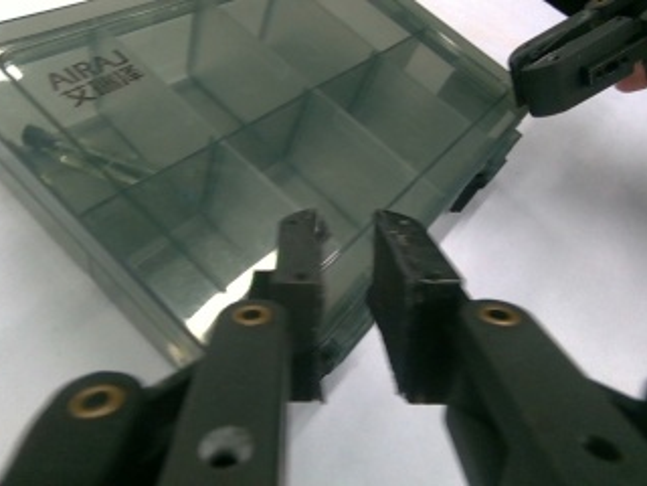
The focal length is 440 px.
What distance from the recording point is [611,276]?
23.4 cm

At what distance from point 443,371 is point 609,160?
0.931 ft

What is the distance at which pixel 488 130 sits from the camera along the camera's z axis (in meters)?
0.188

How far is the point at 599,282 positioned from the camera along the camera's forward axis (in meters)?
0.228

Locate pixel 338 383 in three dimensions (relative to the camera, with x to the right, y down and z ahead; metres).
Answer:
(0.005, 0.049, 0.152)

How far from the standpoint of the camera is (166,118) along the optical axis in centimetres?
13.8

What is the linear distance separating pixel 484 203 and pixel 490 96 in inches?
2.17

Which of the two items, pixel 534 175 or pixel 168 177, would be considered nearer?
pixel 168 177

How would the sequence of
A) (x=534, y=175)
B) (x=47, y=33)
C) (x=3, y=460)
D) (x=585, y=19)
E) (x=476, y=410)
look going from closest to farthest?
(x=476, y=410) → (x=3, y=460) → (x=47, y=33) → (x=585, y=19) → (x=534, y=175)

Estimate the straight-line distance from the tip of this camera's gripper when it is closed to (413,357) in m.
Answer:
0.040

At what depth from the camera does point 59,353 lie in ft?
0.417

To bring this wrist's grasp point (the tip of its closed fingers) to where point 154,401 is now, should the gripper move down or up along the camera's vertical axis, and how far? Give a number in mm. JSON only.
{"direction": "down", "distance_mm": 21}

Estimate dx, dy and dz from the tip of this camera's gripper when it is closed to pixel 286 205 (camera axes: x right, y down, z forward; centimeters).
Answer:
(-1.5, -1.3, 1.2)

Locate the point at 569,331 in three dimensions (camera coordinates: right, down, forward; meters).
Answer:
(0.111, 0.040, 0.203)

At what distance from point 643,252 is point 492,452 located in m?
0.248

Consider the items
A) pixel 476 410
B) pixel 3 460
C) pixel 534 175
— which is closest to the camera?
pixel 476 410

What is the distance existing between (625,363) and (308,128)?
0.580ft

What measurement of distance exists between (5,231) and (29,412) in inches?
2.39

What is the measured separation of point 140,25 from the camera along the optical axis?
0.164 meters

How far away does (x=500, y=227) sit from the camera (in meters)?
0.226

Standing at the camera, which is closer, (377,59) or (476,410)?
(476,410)

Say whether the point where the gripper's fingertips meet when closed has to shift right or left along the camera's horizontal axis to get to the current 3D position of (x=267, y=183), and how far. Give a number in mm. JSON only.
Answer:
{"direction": "left", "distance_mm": 21}

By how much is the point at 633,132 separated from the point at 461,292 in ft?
1.101

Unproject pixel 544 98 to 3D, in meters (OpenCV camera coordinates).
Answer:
(0.091, -0.059, 0.184)

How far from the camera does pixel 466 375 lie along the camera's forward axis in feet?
0.230

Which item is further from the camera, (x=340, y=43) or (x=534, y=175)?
(x=534, y=175)

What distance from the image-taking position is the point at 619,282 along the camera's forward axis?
0.233m
